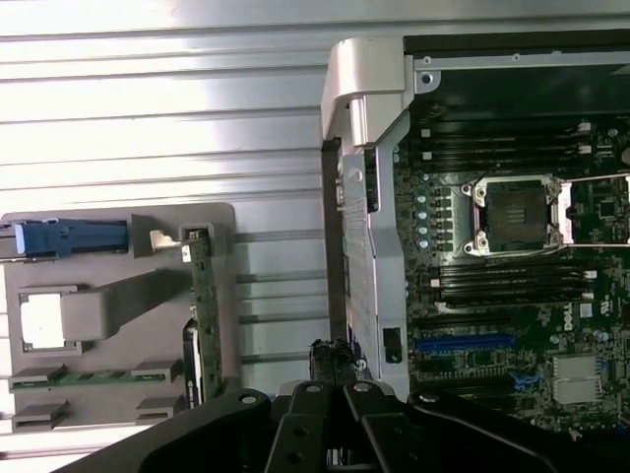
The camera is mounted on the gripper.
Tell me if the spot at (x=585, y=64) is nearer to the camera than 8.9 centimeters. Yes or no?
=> No.
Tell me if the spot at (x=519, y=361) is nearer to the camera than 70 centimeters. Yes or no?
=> Yes.
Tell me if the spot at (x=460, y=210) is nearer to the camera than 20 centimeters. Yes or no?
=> No.
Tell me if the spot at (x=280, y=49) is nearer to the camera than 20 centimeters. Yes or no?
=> No.
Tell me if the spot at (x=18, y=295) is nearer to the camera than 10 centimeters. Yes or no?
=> No.
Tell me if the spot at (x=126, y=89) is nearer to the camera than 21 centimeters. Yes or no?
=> No.
